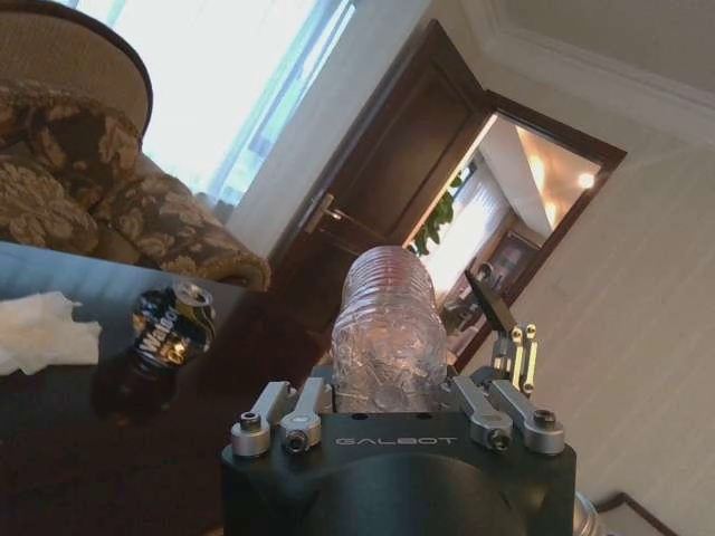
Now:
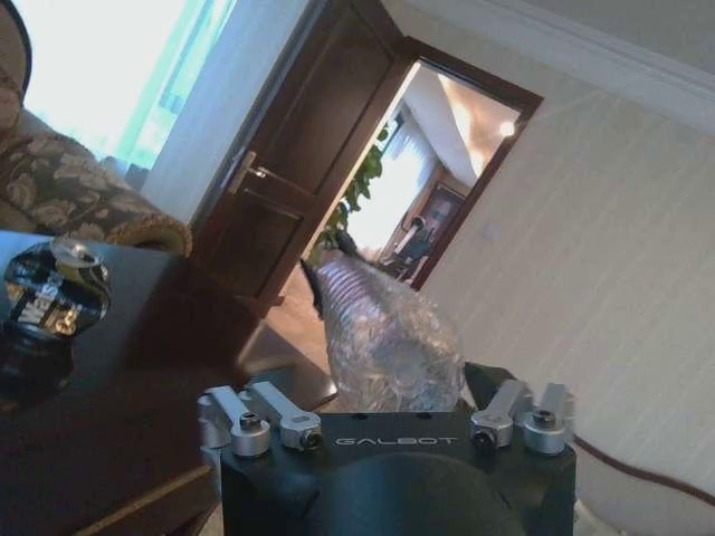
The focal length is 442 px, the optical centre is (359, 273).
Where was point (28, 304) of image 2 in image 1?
[148, 334]
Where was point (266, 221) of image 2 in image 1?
[337, 260]
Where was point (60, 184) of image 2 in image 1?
[163, 219]
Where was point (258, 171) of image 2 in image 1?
[334, 213]
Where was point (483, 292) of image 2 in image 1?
[553, 347]
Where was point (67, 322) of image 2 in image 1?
[177, 352]
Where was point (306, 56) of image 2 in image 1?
[388, 108]
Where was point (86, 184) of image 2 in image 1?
[185, 220]
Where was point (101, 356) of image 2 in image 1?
[200, 385]
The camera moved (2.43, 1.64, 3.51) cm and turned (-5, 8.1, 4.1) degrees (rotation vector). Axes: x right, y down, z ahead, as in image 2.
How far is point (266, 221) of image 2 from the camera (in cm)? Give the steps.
Same point in image 1: (337, 260)
Lens distortion: small
With the camera's turn undone = (337, 260) rotated by (5, -8.1, -4.1) degrees = (271, 225)
Disparity in x = 271 - 266 = 5 px, too small to triangulate
Estimated depth ≈ 255.7 cm
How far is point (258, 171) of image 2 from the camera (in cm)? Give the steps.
Same point in image 1: (334, 213)
Lens distortion: small
With the camera's turn undone = (334, 213) rotated by (5, -8.1, -4.1) degrees = (264, 176)
Disparity in x = 264 - 258 = 6 px, too small to triangulate
Estimated depth ≈ 228.9 cm
